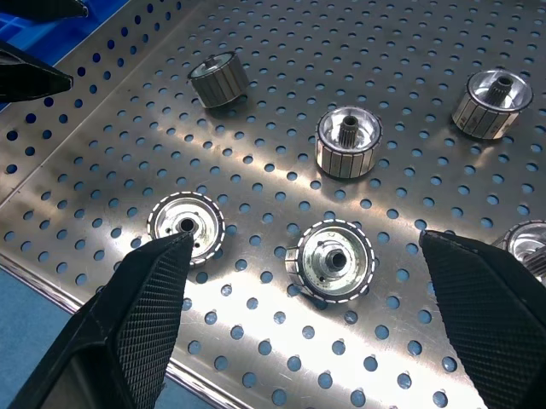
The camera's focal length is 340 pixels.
**Question:** Depth estimate for the point at (131, 267), please.
(A) 354 mm
(B) 771 mm
(C) 163 mm
(D) 75 mm
**Answer:** (D)

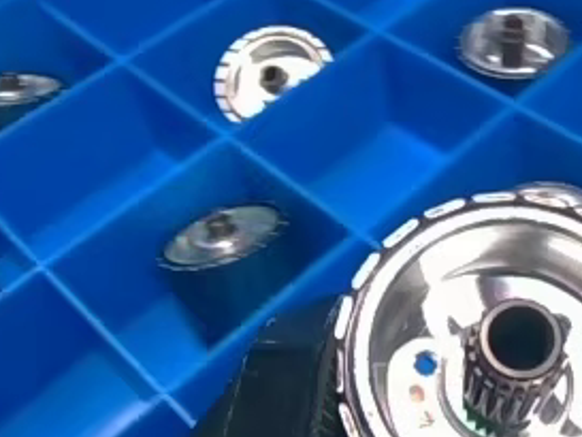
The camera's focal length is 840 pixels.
**Question:** Depth estimate for the point at (3, 367), please.
(A) 112 mm
(B) 221 mm
(C) 436 mm
**Answer:** (B)

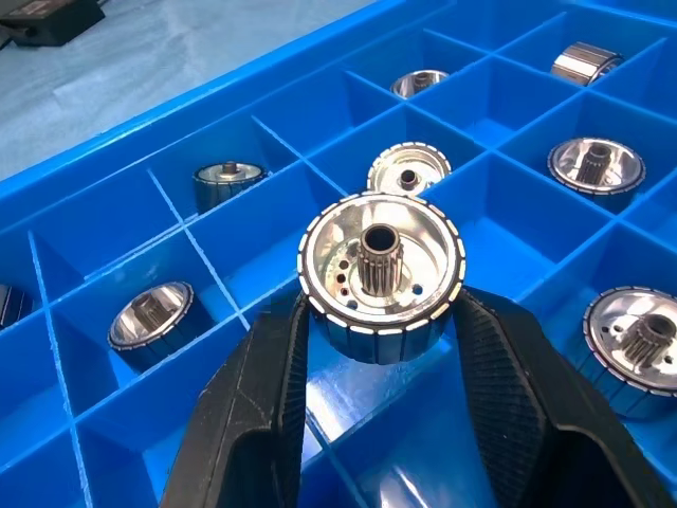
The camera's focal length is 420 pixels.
**Question:** Depth estimate for the point at (303, 243), please.
(A) 63 mm
(B) 99 mm
(C) 155 mm
**Answer:** (B)

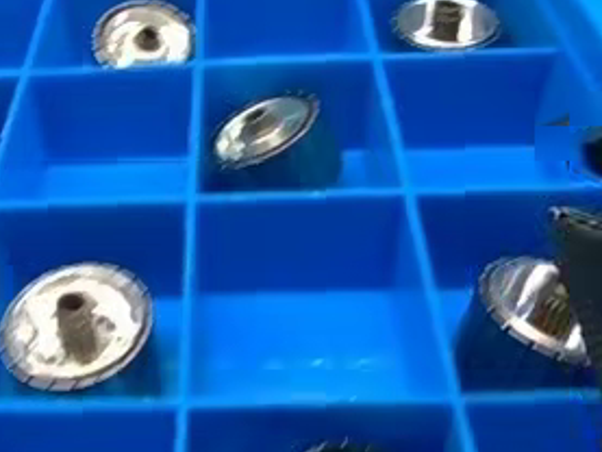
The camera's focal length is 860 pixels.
**Question:** Depth estimate for the roller at pixel (72, 327), please.
(A) 99 mm
(B) 186 mm
**Answer:** (B)

